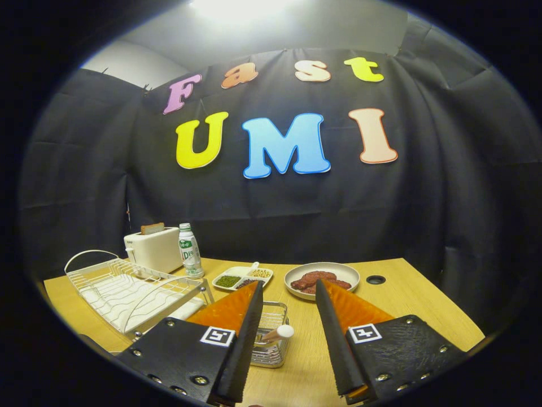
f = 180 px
Question: For this image, determine the depth of the wooden table located at (423, 312). [metres] Roughly is fine. If something is missing from the image, reply None.
Answer: 0.20 m

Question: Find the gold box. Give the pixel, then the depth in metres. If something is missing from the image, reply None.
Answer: None

Question: What's the camera depth reading for the spot at (149, 223) in metres? Roughly is fine.
Answer: 0.84 m

Question: How far is the spot at (261, 211) from where the picture was taken in metres? Roughly is fine.
Answer: 0.73 m

Question: does the small bottle sit further than 0.9 m away from the lens
If something is missing from the image, reply None.
Answer: No

